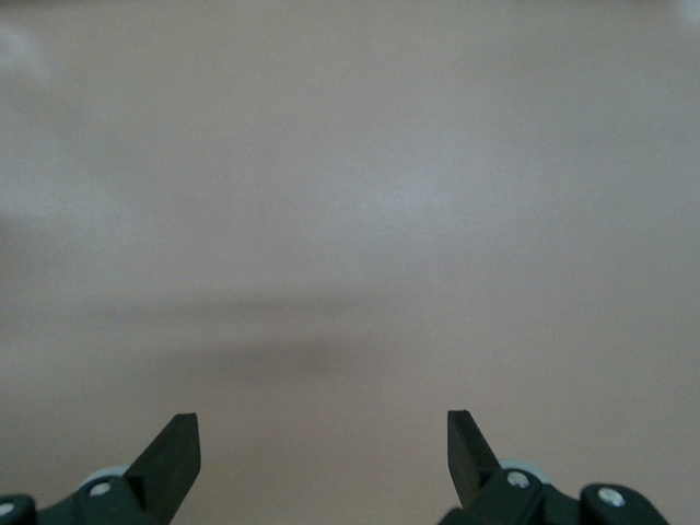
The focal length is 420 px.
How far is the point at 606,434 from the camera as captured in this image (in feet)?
2.164

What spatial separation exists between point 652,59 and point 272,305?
67.9cm

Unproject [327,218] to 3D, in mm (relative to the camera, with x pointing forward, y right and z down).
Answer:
(640, -38, -69)

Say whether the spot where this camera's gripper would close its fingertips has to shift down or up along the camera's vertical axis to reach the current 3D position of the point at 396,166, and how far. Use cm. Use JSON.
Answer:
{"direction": "up", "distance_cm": 20.6}

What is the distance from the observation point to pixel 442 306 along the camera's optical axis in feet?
2.126

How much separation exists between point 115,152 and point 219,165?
0.522 feet

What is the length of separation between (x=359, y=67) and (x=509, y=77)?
0.224m

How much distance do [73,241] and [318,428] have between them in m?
0.474

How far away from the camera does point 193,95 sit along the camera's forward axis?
2.064 feet

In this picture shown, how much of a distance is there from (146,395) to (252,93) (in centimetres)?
49.1

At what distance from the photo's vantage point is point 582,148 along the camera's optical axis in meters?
0.634

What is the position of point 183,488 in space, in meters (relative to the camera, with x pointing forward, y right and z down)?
(0.134, -0.054, 0.072)

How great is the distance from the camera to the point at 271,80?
628 millimetres

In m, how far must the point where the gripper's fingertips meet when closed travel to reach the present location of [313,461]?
0.559

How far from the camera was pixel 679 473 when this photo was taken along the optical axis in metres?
0.663

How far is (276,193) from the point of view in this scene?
2.092 feet

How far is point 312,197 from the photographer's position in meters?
0.638

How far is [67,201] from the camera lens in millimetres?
638

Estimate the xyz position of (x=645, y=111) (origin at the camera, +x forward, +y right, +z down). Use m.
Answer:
(0.630, 0.441, -0.231)

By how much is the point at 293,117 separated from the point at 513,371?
20.19 inches

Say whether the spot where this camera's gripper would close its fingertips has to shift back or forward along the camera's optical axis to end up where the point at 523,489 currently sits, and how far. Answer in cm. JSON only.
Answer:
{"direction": "back", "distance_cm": 6.4}

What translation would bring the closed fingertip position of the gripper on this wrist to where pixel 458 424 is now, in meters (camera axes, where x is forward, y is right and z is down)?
(-0.026, 0.046, -0.007)
